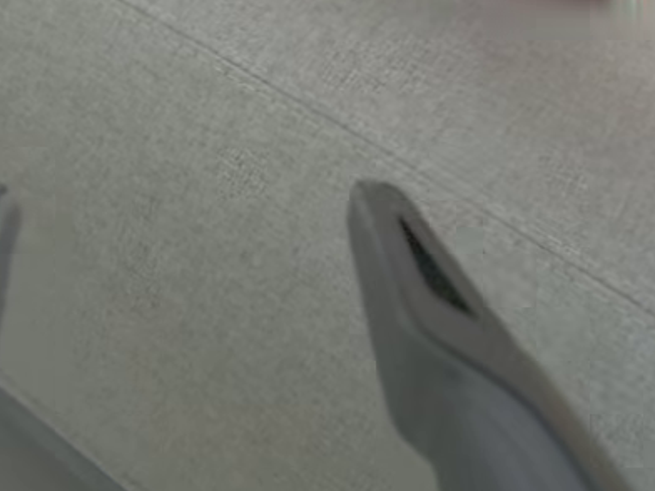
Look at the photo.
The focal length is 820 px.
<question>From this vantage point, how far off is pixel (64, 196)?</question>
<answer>Around 31.5 centimetres</answer>
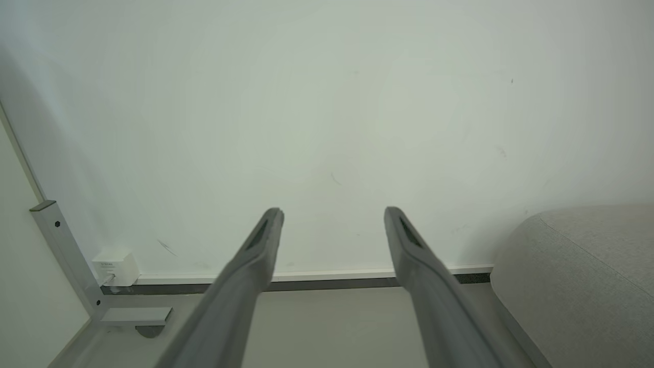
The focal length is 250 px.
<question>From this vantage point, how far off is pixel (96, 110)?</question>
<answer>Around 54.0 centimetres</answer>
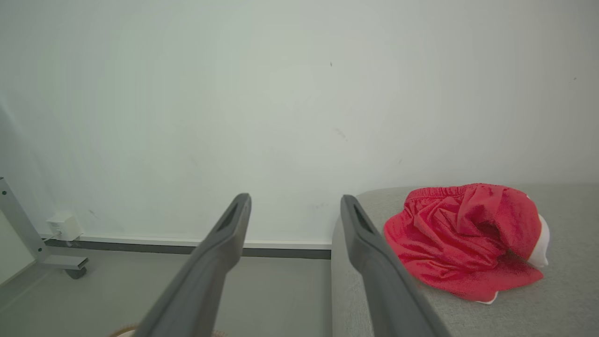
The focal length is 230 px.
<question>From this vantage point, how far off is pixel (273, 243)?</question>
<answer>Around 78.1 centimetres</answer>
